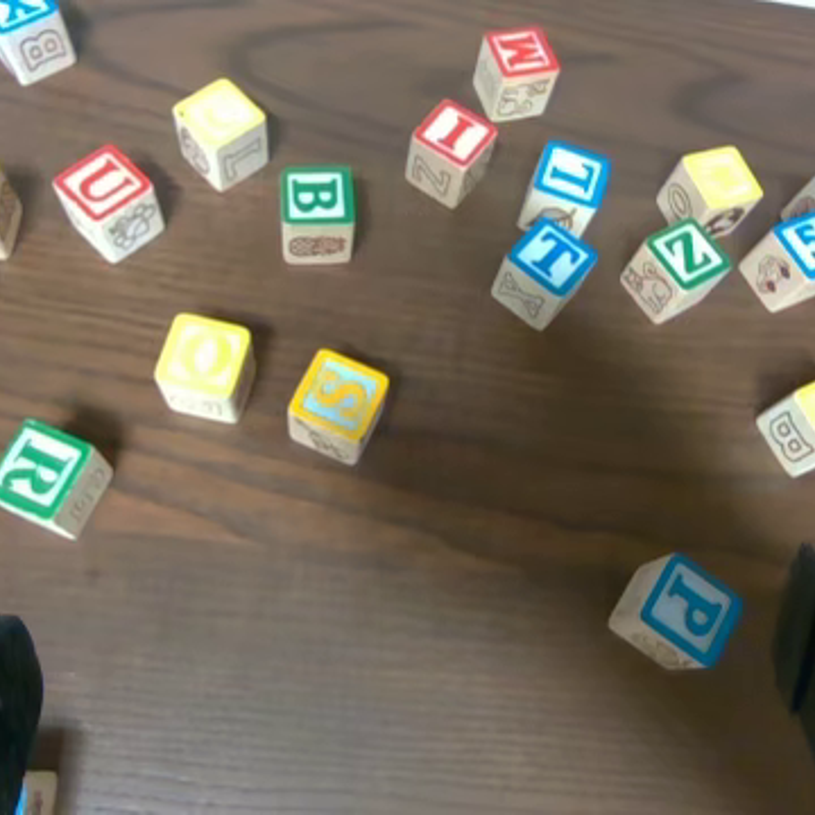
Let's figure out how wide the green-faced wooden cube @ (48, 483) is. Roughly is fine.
~0.04m

